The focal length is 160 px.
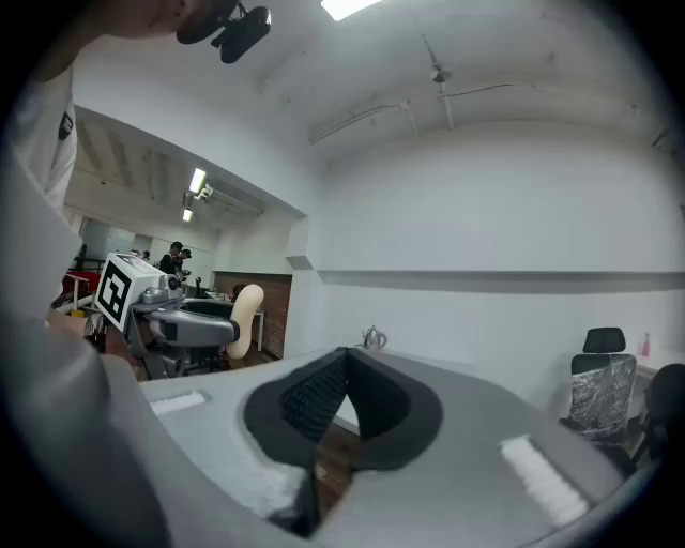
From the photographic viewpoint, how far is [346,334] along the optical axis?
5.332ft

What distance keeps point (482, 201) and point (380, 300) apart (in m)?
1.21

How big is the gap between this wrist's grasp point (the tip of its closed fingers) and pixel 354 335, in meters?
1.59

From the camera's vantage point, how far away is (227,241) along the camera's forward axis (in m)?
4.77

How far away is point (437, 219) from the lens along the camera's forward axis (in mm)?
1181

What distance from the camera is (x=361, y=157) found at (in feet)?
5.97

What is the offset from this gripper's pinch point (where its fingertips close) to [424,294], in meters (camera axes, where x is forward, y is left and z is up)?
(1.167, -0.666, -0.158)

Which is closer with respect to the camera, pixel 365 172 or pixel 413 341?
pixel 413 341

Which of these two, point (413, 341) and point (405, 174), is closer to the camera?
point (413, 341)

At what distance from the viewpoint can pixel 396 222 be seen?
1386 millimetres

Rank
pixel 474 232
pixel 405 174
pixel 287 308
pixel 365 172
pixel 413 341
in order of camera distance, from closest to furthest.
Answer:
pixel 474 232
pixel 413 341
pixel 405 174
pixel 365 172
pixel 287 308

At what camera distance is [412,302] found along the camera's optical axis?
1317 millimetres

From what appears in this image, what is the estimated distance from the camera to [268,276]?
280.8 cm

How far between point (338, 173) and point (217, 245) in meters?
6.36

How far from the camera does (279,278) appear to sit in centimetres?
257.6

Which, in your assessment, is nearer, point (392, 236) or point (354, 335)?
point (392, 236)

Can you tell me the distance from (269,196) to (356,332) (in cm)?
162.7

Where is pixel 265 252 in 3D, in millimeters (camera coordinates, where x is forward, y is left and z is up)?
(2832, 1478, 329)

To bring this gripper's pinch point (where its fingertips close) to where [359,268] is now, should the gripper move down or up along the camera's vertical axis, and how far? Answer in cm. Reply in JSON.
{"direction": "up", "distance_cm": 6.8}

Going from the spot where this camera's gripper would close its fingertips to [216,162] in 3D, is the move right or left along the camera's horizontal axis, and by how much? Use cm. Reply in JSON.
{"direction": "left", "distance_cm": 103.1}

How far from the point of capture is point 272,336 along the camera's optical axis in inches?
94.82

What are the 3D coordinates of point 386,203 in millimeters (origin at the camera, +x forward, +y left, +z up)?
(1478, -399, 635)

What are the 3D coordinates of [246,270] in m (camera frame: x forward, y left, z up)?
(3.223, 2.154, -0.012)

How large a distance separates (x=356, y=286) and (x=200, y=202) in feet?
17.33

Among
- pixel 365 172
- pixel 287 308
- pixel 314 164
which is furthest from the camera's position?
pixel 287 308

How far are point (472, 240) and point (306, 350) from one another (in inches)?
75.16

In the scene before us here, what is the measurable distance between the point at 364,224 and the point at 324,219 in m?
0.59
